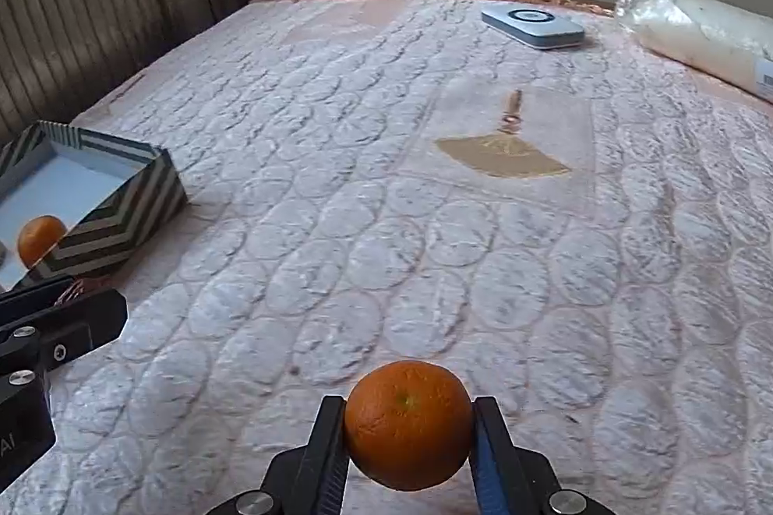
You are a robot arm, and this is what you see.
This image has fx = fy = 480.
From the camera's view, which way should the brown round fruit @ (43, 231) be slid if it is meant to get closer to the orange @ (406, 414) sideways: right or left?
(A) right
(B) left
-> (A)
To make the orange @ (406, 414) as far from the camera as the brown round fruit @ (43, 231), which way would the orange @ (406, 414) need to move, away from the camera or toward the camera?
(A) away from the camera
(B) toward the camera
-> (A)
If you listed the objects in the order a Hebrew reader scans a line, which comes first, the orange @ (406, 414) or the brown round fruit @ (43, 231)?
(A) the brown round fruit
(B) the orange
-> (B)
If the gripper always grabs whichever remaining object is closest to the camera, would it grab the orange @ (406, 414) earlier than the brown round fruit @ (43, 231)?
(A) yes
(B) no
-> (A)
